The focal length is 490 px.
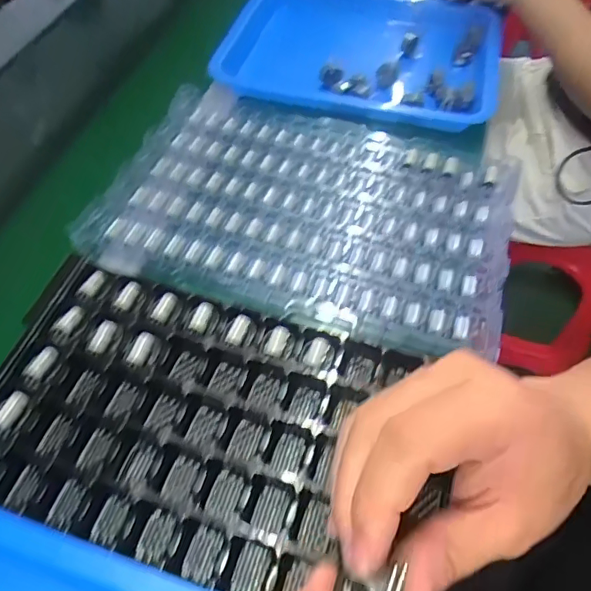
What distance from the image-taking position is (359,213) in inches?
18.13

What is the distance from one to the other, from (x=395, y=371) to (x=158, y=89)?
1.452 m

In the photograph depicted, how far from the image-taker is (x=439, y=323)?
1.293 ft

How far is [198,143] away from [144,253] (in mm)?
145

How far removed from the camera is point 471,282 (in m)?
0.415

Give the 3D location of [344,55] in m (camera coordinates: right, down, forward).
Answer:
(0.075, -0.363, 0.732)

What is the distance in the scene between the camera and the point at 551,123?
725 mm

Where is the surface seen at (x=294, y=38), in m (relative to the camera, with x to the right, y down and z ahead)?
(-0.001, -0.383, 0.722)

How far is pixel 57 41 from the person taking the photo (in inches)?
54.17

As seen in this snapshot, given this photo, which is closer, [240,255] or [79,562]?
[79,562]

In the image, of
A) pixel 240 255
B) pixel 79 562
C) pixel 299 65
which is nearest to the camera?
pixel 79 562

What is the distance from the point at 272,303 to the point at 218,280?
0.052 meters

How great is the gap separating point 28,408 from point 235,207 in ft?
0.776

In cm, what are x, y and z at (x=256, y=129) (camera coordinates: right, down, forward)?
(-4.1, -17.6, 51.6)

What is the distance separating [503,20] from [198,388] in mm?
650

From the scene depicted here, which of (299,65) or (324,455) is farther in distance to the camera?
(299,65)

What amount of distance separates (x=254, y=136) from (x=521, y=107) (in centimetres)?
54.1

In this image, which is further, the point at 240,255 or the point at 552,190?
the point at 552,190

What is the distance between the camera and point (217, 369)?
0.393m

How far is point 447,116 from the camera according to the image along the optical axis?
1.694 ft

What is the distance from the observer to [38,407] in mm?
355

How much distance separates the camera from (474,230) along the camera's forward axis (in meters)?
0.446

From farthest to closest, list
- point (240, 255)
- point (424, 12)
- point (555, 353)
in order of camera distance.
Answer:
1. point (555, 353)
2. point (424, 12)
3. point (240, 255)
